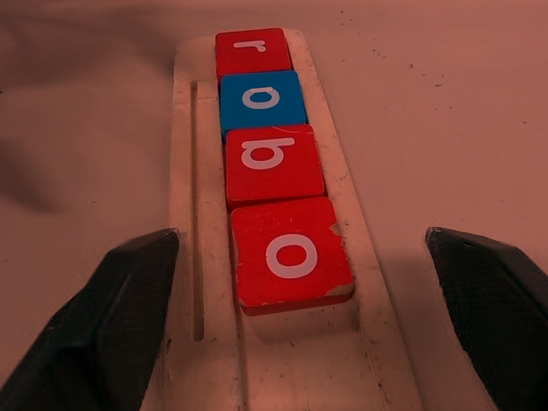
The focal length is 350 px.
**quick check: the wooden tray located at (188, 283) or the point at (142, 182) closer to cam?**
wooden tray located at (188, 283)

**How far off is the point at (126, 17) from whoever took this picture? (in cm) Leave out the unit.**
18.7

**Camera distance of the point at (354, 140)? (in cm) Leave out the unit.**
12.8

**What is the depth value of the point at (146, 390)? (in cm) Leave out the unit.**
8.0

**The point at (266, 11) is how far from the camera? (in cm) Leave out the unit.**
18.6

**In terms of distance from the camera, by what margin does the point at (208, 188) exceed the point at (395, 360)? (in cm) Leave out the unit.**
2.9

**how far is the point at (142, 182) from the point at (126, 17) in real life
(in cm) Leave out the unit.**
12.2

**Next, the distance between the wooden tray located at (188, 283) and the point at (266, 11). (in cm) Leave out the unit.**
15.7

